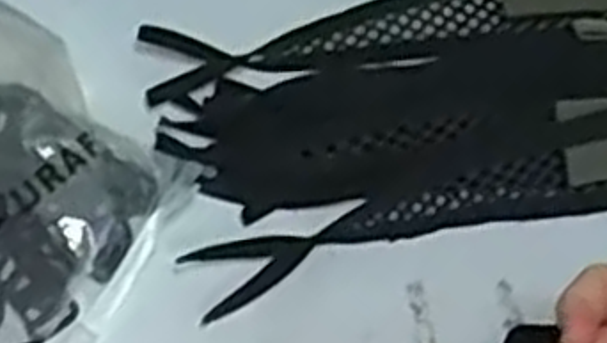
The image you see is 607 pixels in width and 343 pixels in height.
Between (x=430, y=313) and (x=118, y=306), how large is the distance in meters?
0.15

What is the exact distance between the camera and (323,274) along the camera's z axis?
625mm

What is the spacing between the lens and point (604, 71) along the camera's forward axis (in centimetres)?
64.8

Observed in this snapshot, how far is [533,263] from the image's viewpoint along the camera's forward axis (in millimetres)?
624

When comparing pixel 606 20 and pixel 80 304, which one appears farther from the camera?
pixel 606 20

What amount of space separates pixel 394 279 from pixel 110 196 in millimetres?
148

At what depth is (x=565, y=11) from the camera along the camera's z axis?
0.70m

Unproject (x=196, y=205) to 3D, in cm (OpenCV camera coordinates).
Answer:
(-5.6, 1.7, 65.4)

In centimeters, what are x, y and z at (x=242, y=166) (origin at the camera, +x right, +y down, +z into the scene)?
(-3.2, -0.3, 66.0)

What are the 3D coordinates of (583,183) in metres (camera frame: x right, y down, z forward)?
(0.145, 0.007, 0.638)

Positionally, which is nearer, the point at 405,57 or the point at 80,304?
the point at 80,304

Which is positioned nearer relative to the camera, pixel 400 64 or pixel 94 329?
pixel 94 329

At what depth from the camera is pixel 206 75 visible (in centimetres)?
68.6

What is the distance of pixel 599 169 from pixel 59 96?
285 mm

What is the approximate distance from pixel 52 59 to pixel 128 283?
0.12m

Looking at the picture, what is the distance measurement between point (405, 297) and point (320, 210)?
2.48 inches

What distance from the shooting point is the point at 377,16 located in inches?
27.48

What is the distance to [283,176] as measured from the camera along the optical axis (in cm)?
65.0

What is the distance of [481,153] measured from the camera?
0.63 meters

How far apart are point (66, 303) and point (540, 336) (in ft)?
0.76

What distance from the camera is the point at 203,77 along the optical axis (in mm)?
685
